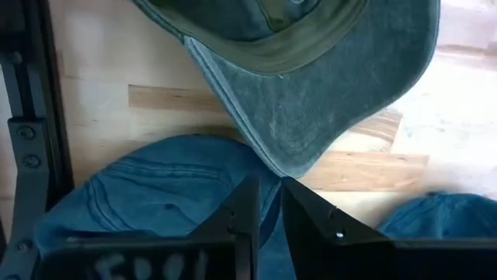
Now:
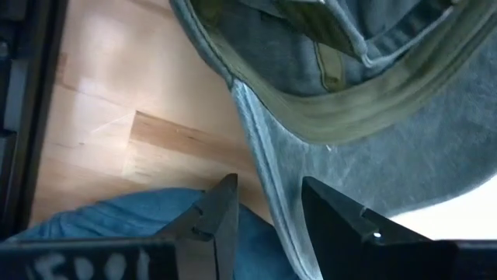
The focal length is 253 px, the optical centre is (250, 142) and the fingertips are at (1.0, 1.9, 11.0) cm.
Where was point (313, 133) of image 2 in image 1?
[265, 67]
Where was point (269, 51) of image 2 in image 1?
[218, 9]
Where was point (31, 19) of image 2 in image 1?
[29, 29]
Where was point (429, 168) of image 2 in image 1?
[372, 77]
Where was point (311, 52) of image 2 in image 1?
[253, 1]
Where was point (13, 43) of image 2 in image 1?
[22, 50]
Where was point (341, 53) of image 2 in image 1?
out of view
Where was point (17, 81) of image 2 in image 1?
[34, 80]
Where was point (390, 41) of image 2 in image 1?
out of view
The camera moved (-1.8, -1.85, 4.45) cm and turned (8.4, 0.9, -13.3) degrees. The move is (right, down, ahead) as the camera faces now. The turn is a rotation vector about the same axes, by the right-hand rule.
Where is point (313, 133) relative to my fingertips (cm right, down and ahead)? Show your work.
In image 1: (265, 67)
Lens distortion: small
Without the rotation = (265, 67) rotated by (-8.4, -0.9, 13.3) degrees = (273, 110)
Parallax in x = 273 - 313 = -40 px
Pixels from centre = 273 - 250 = 23 px
Depth = (focal length * move right - pixels from centre * move ahead) / parallax = (253 * (-1.8) - 23 * 4.45) / (-40) = (-455.4 - 102.35) / (-40) = -557.75 / (-40) = 13.9 cm
Right of the camera = (x - centre x) * depth / focal length = (313 - 250) * 13.9 / 253 = 3.5 cm
Down from the camera = (y - centre y) * depth / focal length = (133 - 142) * 13.9 / 253 = -0.5 cm
Offset = (right, down, depth) - fingertips = (3.5, -0.5, 13.9) - (1.0, 1.9, 11.0) = (2.5, -2.4, 2.9) cm
Between the fingers? no
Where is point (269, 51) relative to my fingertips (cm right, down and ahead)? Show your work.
In image 1: (218, 9)
Lens distortion: small
Without the rotation = (218, 9) rotated by (-8.4, -0.9, 13.3) degrees = (242, 49)
Parallax in x = 242 - 269 = -27 px
Pixels from centre = 242 - 250 = -8 px
Depth = (focal length * move right - pixels from centre * move ahead) / parallax = (253 * (-1.8) - (-8) * 4.45) / (-27) = (-455.4 - (-35.6)) / (-27) = -419.8 / (-27) = 15.5 cm
Right of the camera = (x - centre x) * depth / focal length = (269 - 250) * 15.5 / 253 = 1.2 cm
Down from the camera = (y - centre y) * depth / focal length = (51 - 142) * 15.5 / 253 = -5.6 cm
Offset = (right, down, depth) - fingertips = (1.2, -5.6, 15.5) - (1.0, 1.9, 11.0) = (0.2, -7.5, 4.5) cm
Between the fingers? no
